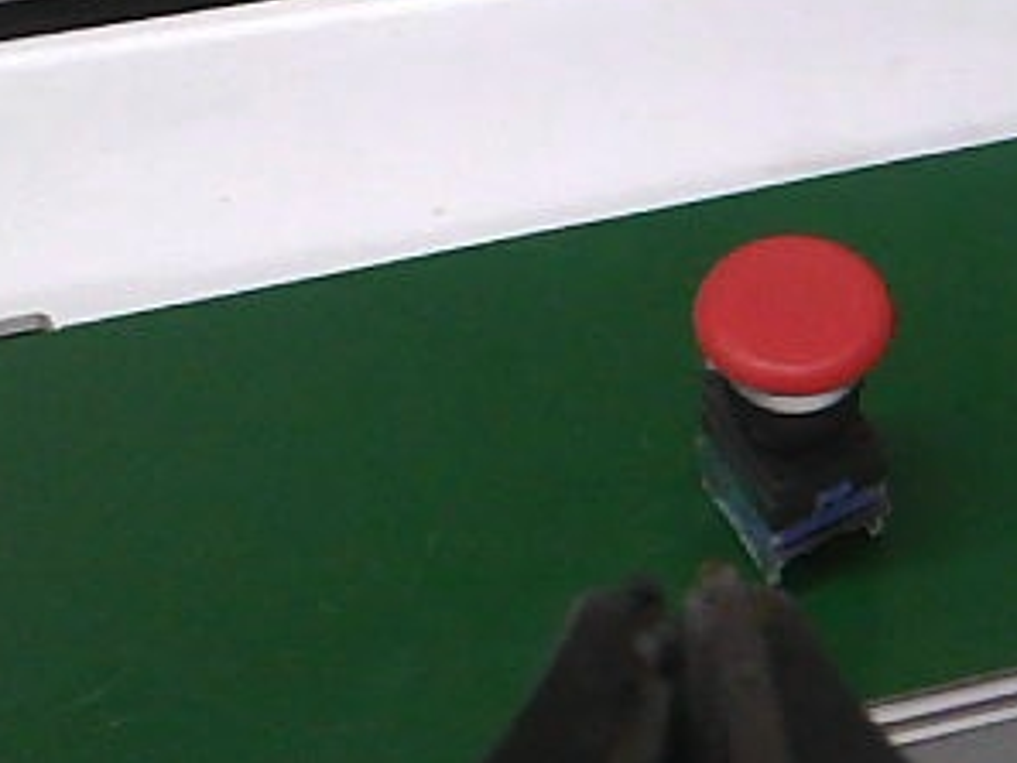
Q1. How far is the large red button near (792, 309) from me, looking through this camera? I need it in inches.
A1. 13 inches or so.

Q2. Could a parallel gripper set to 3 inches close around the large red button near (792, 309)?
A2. Yes

